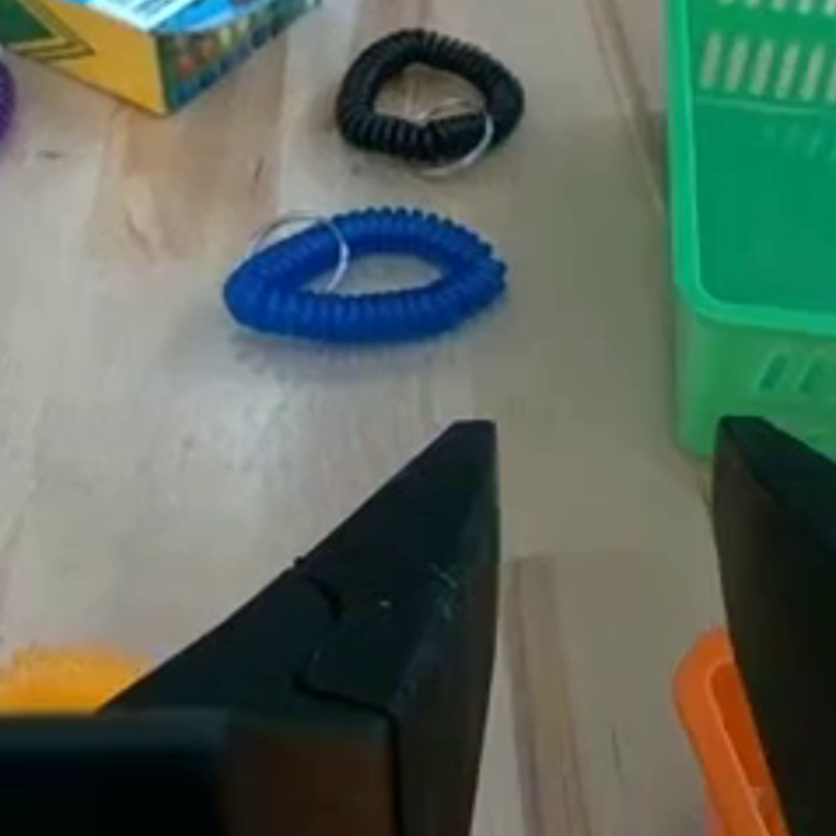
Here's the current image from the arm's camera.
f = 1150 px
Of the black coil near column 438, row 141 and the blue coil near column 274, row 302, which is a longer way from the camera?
the black coil
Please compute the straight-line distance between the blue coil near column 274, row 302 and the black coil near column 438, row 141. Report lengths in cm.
6.9 cm
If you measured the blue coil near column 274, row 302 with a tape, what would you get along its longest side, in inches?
2.4 in
